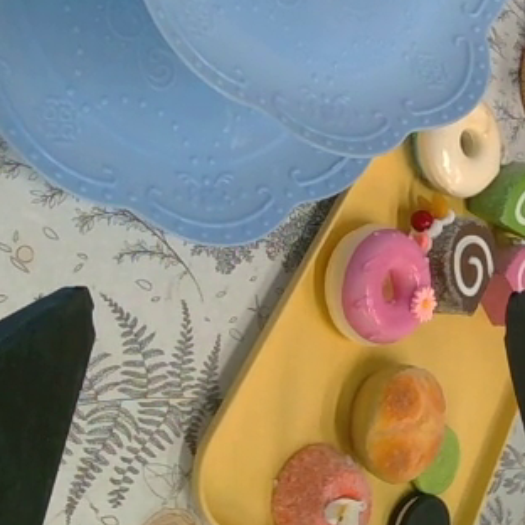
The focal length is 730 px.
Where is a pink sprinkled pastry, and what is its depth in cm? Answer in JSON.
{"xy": [320, 495], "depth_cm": 38.2}
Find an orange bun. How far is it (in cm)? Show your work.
Location: (397, 416)
Edge pixels: (397, 365), (397, 482)
Size in pixels = 482 - 365 = 117 px
Actual size ~ 6.5 cm
Depth = focal length * actual size / size in pixels = 730 * 6.5 / 117 = 40.6 cm
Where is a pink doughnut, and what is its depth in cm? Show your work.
Location: (384, 285)
Edge pixels: (379, 226), (379, 344)
Size in pixels = 344 - 226 = 118 px
Actual size ~ 6.6 cm
Depth = focal length * actual size / size in pixels = 730 * 6.6 / 118 = 40.8 cm
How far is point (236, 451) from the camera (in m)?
0.373
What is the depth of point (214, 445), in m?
0.364
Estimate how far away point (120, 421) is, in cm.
33.6
